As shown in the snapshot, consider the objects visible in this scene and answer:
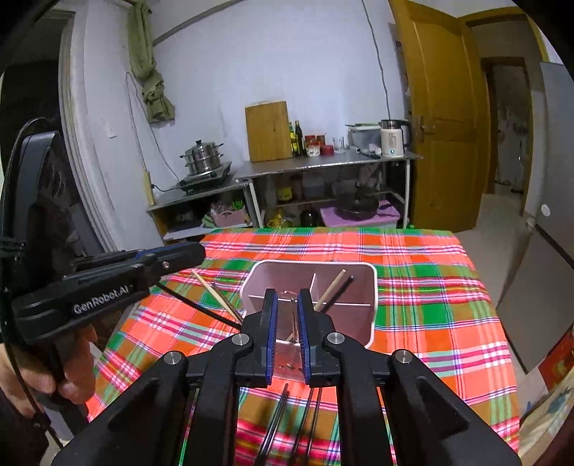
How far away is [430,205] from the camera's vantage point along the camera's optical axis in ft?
4.642

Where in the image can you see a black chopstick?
(339, 292)

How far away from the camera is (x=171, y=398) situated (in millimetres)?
47

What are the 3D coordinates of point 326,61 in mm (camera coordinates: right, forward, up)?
(308, 1224, 1335)

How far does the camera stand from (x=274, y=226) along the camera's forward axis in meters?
1.678

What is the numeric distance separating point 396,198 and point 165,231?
172.3cm

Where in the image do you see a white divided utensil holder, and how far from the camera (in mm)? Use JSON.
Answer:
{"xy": [373, 286], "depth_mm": 220}

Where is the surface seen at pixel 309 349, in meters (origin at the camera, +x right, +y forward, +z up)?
(0.009, 0.076, -0.041)

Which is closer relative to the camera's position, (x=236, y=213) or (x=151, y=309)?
(x=151, y=309)

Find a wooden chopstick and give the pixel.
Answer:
(215, 293)

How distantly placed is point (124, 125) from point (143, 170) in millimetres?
359

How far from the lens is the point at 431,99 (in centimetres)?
102.7

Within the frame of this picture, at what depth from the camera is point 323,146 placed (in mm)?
1503

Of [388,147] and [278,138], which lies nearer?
[388,147]

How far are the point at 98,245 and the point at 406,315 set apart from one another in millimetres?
2017

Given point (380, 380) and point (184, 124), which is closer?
point (380, 380)

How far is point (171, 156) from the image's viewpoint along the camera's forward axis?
1578mm

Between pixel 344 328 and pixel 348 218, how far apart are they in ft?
4.165

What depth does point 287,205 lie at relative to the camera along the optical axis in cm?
166.2

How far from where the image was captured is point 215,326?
36.7 centimetres
